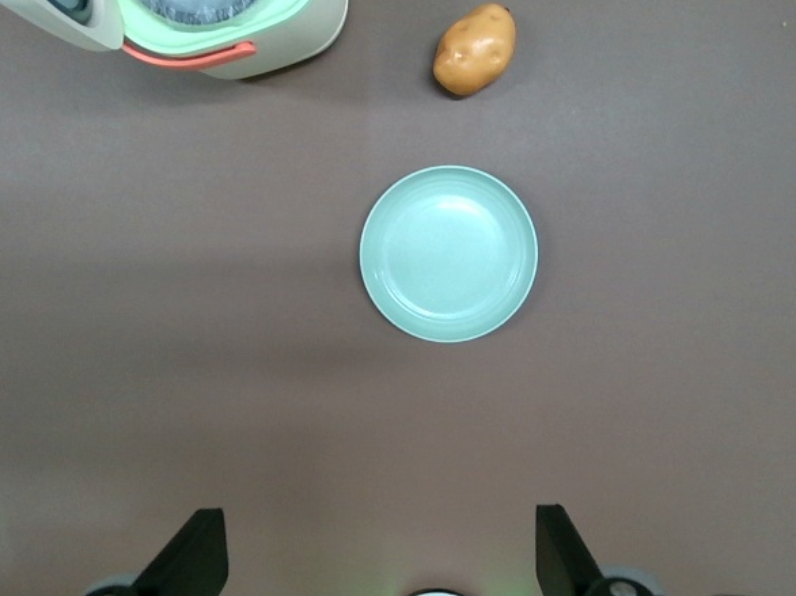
Input: Tell me whether the jaws would still fall short of the cooker seen at (270,26) once pushed 20 inches along their axis. Answer yes or no.
Output: No.
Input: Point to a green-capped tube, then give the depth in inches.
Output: I don't see a green-capped tube.
